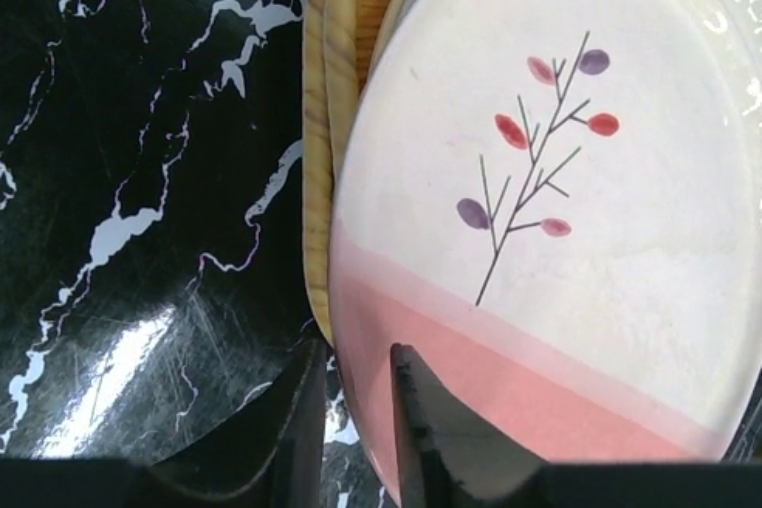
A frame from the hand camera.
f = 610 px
Does the cream leaf-motif plate seen at (559, 199) lie closer than 4 cm to the tips of the claw? Write 1 for yes and 0 for no.
0

